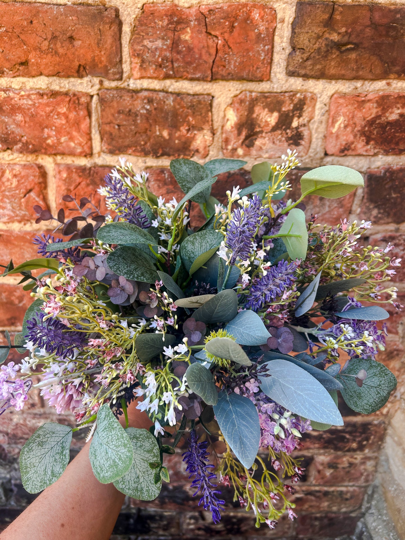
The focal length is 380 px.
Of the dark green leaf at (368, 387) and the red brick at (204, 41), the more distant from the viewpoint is the red brick.
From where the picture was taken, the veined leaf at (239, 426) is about 33.3 cm away.
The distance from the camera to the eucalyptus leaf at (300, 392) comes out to 32.2 cm.
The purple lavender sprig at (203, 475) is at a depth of 35.4 cm.
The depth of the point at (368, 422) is 69.5 cm.
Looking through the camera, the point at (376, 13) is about 49.4 cm away.
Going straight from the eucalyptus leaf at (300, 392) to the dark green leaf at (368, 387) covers 10.7 cm.
